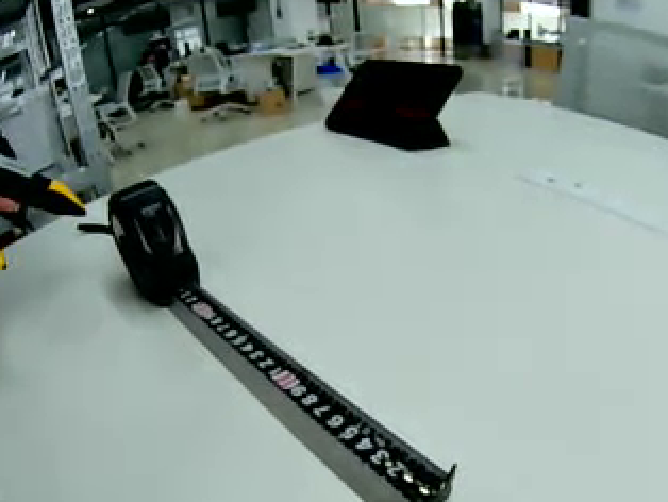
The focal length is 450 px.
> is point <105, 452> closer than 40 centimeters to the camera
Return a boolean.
True
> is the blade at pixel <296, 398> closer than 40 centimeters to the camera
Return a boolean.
True
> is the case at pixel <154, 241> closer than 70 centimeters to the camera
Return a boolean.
True
